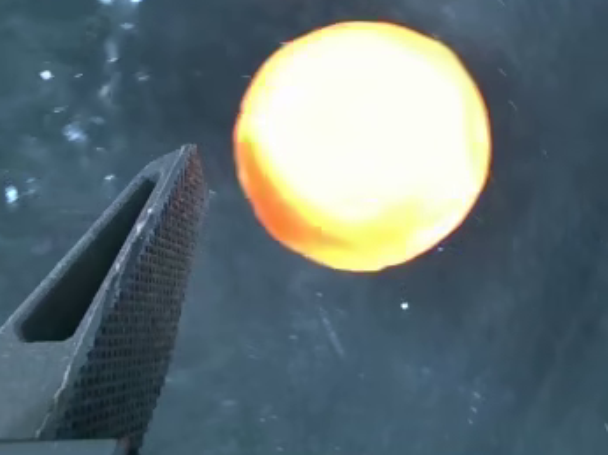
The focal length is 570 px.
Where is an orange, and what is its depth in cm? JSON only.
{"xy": [361, 130], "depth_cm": 13.1}
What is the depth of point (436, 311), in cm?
20.8
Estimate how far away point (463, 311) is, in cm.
20.9
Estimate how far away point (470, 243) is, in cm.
20.6
